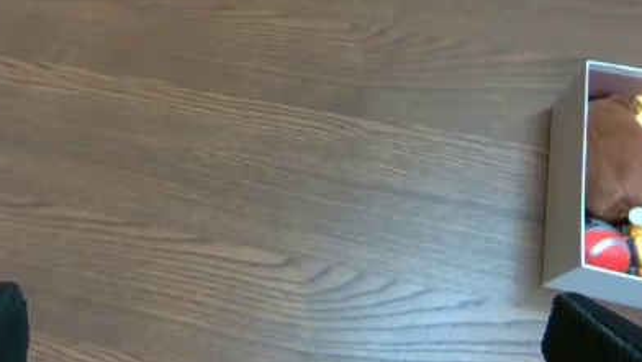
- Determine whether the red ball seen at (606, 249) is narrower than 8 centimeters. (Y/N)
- Y
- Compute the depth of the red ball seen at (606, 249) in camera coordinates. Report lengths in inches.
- 17.3 inches
